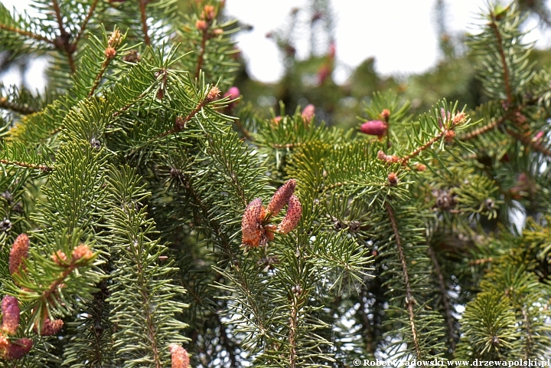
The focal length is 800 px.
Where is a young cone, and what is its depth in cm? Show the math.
Location: (252, 223)
Endpoints: (249, 246), (255, 198)
Apparent size = √((255 - 249)² + (246 - 198)²) = 48 px
Real size ≈ 2.4 cm
Distance = focal length · real size / apparent size = 800 · 2.4 / 48 = 40.0 cm
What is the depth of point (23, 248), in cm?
36.8
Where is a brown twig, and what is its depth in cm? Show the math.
Location: (406, 280)
Endpoints: (388, 202), (420, 357)
Apparent size = √((420 - 388)² + (357 - 202)²) = 158 px
Real size ≈ 9.0 cm
Distance = focal length · real size / apparent size = 800 · 9.0 / 158 = 45.6 cm
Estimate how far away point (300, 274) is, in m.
0.410
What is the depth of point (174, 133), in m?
0.423
